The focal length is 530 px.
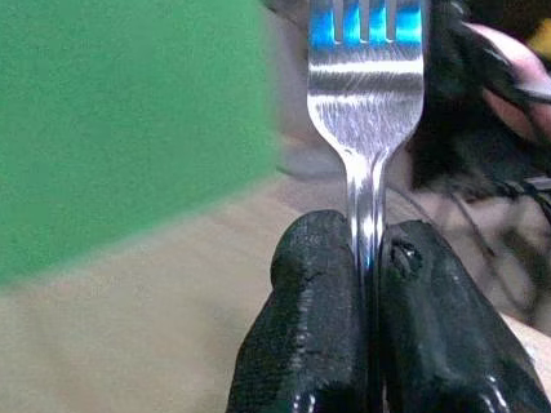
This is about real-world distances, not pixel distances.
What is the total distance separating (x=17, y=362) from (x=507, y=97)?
0.990m

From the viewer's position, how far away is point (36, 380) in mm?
328

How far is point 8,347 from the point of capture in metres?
0.358

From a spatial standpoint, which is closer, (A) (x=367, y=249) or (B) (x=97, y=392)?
(A) (x=367, y=249)

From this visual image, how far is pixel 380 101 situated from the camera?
0.358ft

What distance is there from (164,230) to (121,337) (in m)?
0.123

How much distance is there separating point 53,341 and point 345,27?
12.49 inches

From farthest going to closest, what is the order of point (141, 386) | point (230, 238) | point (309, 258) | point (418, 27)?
point (230, 238) → point (141, 386) → point (418, 27) → point (309, 258)

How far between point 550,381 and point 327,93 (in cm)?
24.1

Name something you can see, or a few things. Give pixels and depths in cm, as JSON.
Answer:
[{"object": "upright silver fork", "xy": [361, 88], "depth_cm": 11.1}]

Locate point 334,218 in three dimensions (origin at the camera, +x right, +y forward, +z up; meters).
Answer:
(0.011, 0.097, -0.002)

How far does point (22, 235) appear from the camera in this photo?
39.3 centimetres

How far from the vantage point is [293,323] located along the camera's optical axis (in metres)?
0.066

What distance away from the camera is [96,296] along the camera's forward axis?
1.295 ft

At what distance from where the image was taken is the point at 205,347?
333mm

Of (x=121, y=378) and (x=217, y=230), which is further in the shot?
(x=217, y=230)

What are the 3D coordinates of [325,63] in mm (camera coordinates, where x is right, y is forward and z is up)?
(11, 114, 31)

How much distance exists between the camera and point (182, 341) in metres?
0.342
